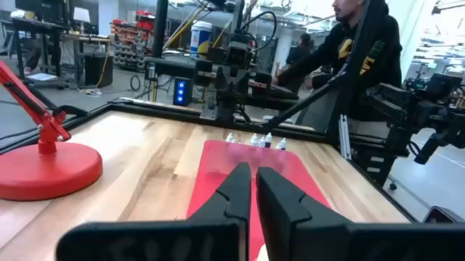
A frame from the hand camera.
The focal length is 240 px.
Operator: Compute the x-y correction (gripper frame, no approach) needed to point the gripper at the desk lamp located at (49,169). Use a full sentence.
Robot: The sideways and vertical offset from the gripper's axis to the desk lamp located at (49,169) is 11.3 in to the left and 4.5 in down.
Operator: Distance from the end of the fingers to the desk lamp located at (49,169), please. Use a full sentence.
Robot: From the end effector fingertips to the desk lamp located at (49,169) it is 14.8 in.
